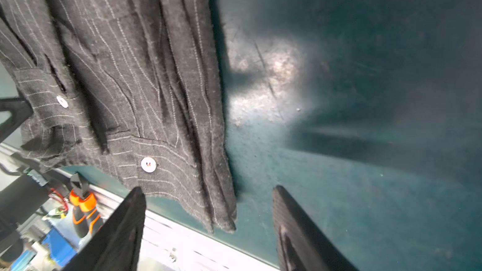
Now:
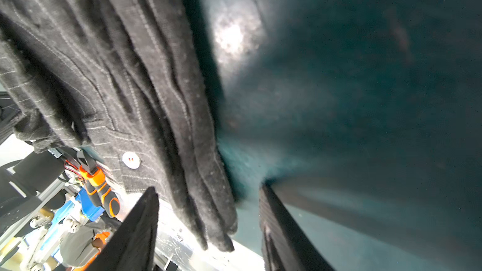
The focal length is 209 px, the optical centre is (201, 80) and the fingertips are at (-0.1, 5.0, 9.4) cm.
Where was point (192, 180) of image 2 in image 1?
[208, 167]
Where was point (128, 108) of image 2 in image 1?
[165, 113]
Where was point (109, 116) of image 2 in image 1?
[136, 125]
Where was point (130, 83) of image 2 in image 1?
[172, 94]
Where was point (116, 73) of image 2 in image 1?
[164, 88]
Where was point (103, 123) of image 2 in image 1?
[126, 133]
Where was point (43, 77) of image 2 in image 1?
[84, 95]
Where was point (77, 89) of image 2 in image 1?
[106, 105]
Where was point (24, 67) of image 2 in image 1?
[74, 86]
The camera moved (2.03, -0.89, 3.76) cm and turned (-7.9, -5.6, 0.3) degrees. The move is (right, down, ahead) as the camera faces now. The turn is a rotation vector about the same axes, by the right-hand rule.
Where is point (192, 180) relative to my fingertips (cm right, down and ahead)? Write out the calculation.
In image 1: (208, 167)
Lens distortion: small
Corrected for the turn = (208, 167) rotated by (7.9, 5.6, -0.3) degrees = (228, 135)
Disparity in y = 135 - 180 = -45 px
Pixels from centre = 135 - 80 = 55 px
Depth = (focal length × move down - pixels from centre × move ahead) / disparity = (209 × (-0.89) - 55 × 3.76) / (-45) = (-186.01 - 206.8) / (-45) = -392.81 / (-45) = 8.7 cm
Right of the camera ≈ -0.4 cm
Down from the camera ≈ 3.9 cm
Offset = (right, down, depth) - fingertips = (-0.4, 3.9, 8.7) - (-0.1, 5.0, 9.4) = (-0.3, -1.1, -0.7) cm
Between the fingers? maybe
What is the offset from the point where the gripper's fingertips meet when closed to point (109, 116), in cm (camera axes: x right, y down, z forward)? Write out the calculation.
In image 1: (136, 125)
Lens distortion: small
Corrected for the turn = (136, 125) rotated by (7.9, 5.6, -0.3) degrees = (159, 95)
Disparity in x = 159 - 109 = 50 px
Pixels from centre = 159 - 201 = -42 px
Depth = (focal length × move right - pixels from centre × move ahead) / disparity = (209 × 2.03 - (-42) × 3.76) / 50 = (424.27 - (-157.92)) / 50 = 582.19 / 50 = 11.6 cm
Right of the camera = (x - centre x) × depth / focal length = (109 - 201) × 11.6 / 209 = -5.1 cm
Down from the camera = (y - centre y) × depth / focal length = (116 - 80) × 11.6 / 209 = 2.0 cm
Offset = (right, down, depth) - fingertips = (-5.1, 2.0, 11.6) - (-0.1, 5.0, 9.4) = (-5.0, -3.0, 2.2) cm
Between the fingers? no
